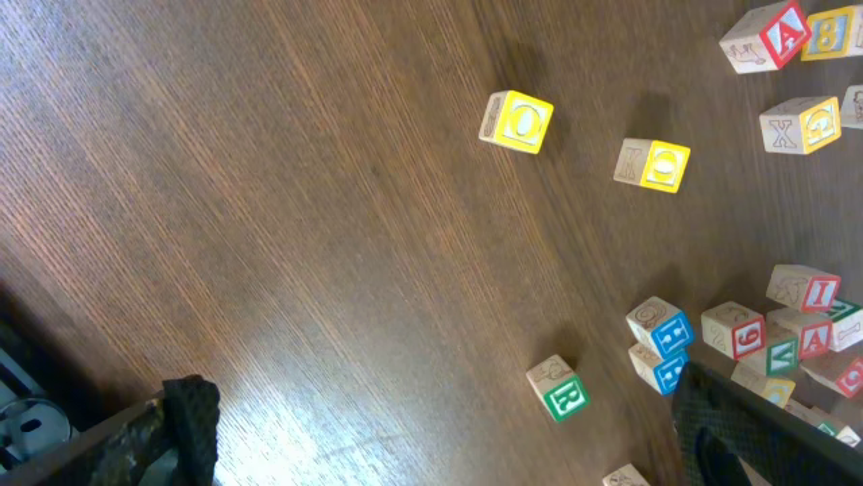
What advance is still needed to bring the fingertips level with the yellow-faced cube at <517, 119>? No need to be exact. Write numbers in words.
nineteen centimetres
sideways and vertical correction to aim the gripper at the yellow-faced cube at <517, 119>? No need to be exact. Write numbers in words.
five centimetres to the right; two centimetres up
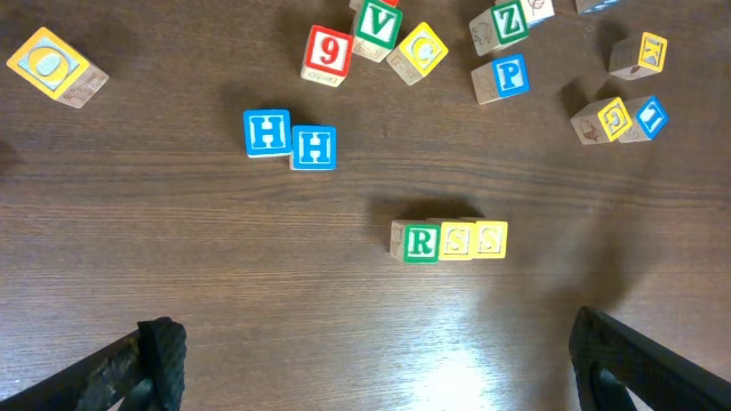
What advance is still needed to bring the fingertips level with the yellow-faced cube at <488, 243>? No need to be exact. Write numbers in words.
nineteen centimetres
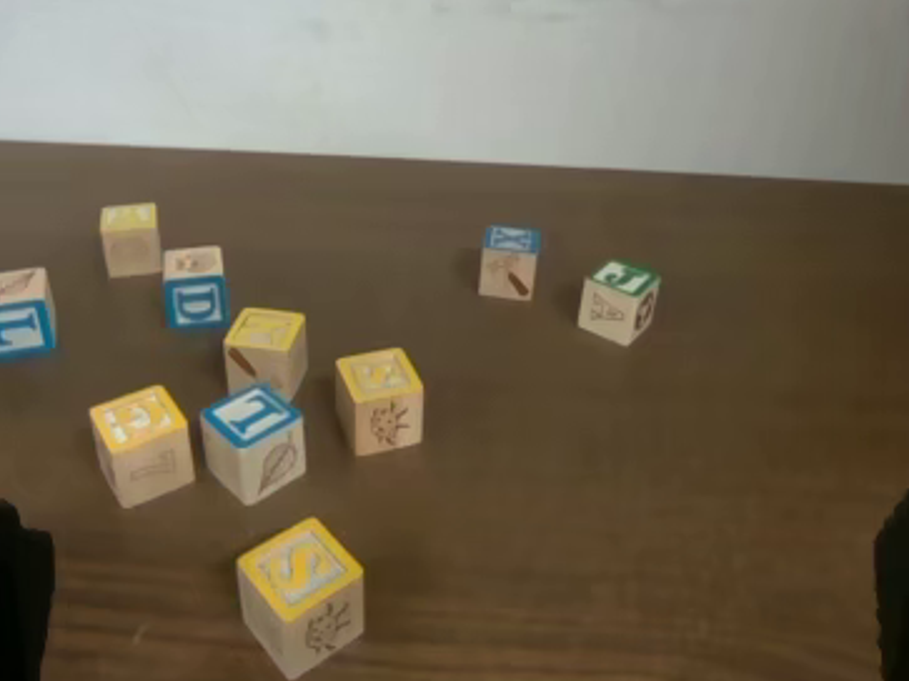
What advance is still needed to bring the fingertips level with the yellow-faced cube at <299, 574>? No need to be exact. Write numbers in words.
twelve centimetres
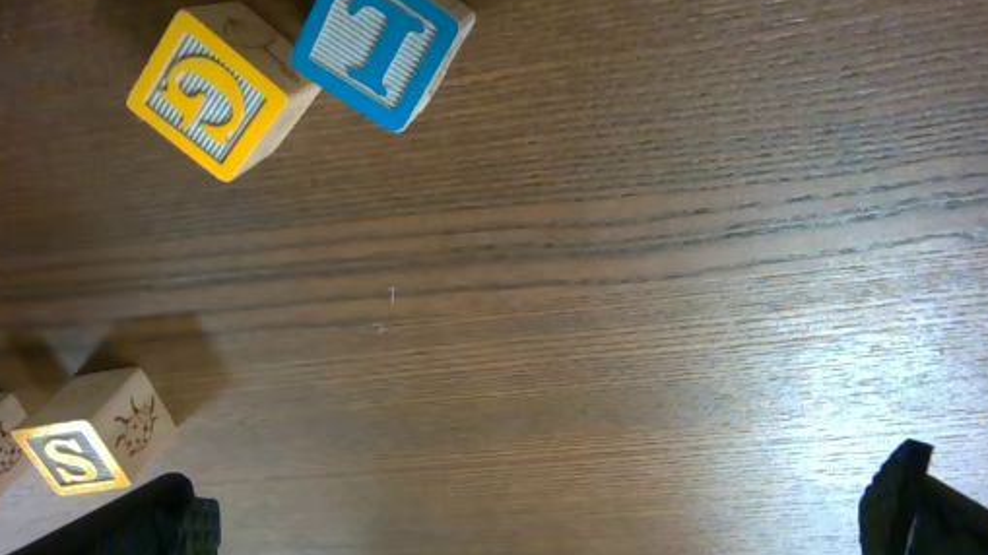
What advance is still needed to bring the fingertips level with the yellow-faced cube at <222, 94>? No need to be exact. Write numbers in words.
nine centimetres
